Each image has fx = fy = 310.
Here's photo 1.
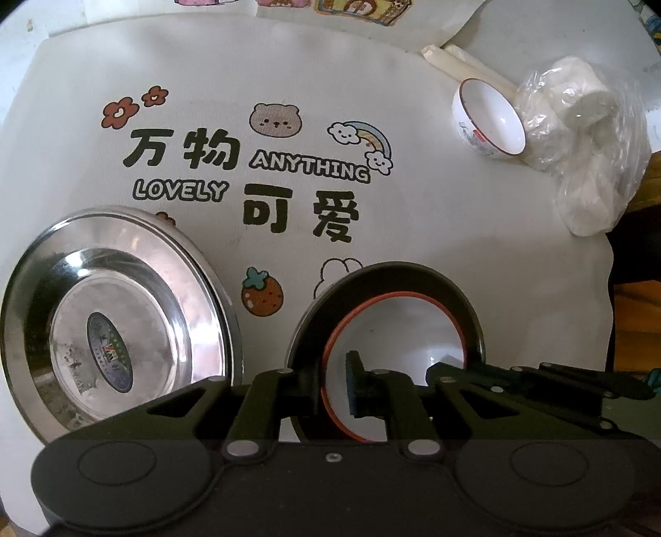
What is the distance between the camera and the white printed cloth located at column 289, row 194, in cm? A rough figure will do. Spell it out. Twenty-one centimetres
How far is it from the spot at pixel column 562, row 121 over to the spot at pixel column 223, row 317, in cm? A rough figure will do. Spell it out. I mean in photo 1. Thirty-six centimetres
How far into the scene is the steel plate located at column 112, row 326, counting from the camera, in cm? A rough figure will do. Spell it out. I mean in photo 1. Sixteen centimetres
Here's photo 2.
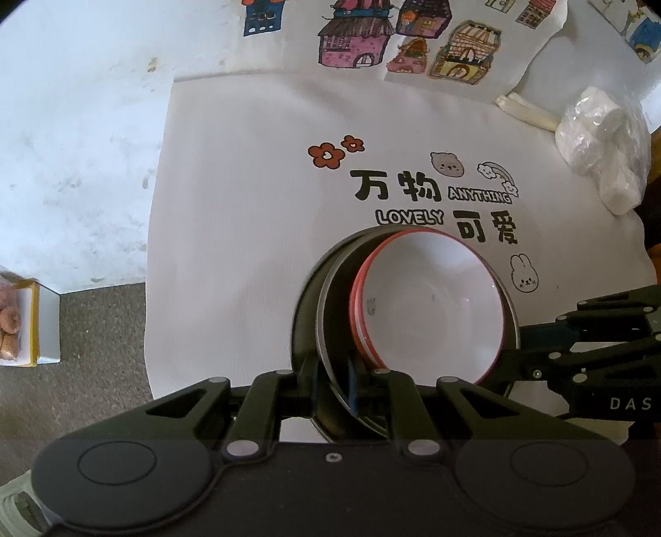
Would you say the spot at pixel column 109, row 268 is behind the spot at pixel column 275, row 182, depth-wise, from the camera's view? Yes
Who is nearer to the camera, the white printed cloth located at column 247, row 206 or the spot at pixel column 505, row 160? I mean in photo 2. The white printed cloth located at column 247, row 206
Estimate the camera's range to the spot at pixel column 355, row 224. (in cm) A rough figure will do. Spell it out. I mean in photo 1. Twenty-three centimetres
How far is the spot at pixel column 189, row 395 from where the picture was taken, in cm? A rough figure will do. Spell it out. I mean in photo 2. Eight centimetres
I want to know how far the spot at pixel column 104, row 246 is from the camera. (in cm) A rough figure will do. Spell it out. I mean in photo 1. Fifteen centimetres
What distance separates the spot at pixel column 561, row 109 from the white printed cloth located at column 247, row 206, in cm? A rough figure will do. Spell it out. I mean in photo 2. Fifty-five centimetres
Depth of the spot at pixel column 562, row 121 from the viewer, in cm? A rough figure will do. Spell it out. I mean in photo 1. Twenty-two centimetres
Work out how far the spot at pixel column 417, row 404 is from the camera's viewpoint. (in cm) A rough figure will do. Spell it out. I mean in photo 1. Eight centimetres
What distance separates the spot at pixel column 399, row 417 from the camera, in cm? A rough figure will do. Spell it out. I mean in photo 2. Seven centimetres
